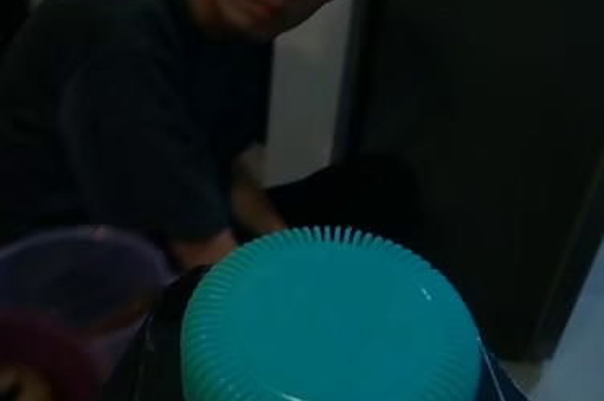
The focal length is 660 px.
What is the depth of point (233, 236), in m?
0.882
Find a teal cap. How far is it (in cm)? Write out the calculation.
Location: (333, 352)
Edges: (183, 380), (477, 380)
Apparent size = 477 - 183 = 294 px
Actual size ≈ 2.9 cm
Depth = focal length · actual size / apparent size = 660 · 2.9 / 294 = 6.5 cm
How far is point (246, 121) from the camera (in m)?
1.028
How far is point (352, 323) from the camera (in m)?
0.066
